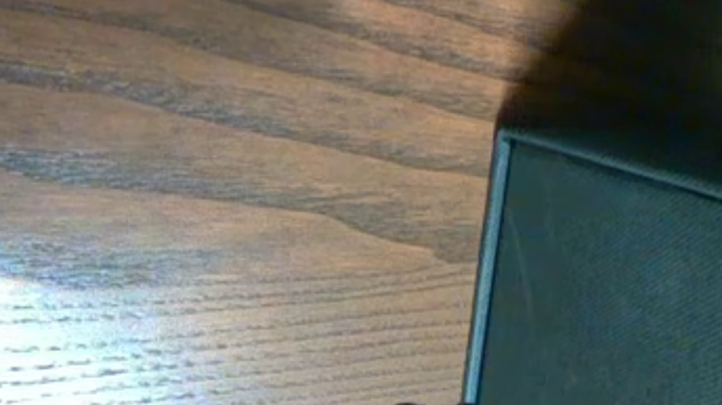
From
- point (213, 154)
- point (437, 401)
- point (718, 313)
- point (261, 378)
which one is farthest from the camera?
point (437, 401)

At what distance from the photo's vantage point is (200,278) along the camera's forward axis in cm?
14.6

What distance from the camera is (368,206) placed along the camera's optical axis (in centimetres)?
15.9

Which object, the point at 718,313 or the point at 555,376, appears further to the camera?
the point at 555,376

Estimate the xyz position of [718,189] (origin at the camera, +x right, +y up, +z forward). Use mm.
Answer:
(65, 2, 117)

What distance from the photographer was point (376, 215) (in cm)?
16.0

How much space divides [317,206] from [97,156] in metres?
0.046

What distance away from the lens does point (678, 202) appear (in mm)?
125

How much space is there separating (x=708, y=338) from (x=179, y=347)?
0.106 m

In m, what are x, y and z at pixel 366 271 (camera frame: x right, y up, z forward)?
(0.002, -0.017, 0.164)

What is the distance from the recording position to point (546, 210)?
0.158 meters

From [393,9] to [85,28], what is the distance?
6.1cm

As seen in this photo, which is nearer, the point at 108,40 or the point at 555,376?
the point at 108,40

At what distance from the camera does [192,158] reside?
0.138 m

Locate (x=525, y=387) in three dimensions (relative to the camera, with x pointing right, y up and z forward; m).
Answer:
(0.042, -0.047, 0.169)

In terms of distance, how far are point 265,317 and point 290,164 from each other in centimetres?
3.5

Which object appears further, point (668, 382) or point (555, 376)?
point (555, 376)

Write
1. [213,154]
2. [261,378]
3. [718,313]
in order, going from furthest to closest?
[261,378] > [213,154] > [718,313]

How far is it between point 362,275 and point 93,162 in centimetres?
6.4

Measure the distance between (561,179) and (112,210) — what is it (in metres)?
0.095

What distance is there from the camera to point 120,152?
0.132m

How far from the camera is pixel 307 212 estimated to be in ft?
0.501

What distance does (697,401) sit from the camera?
12.5 centimetres
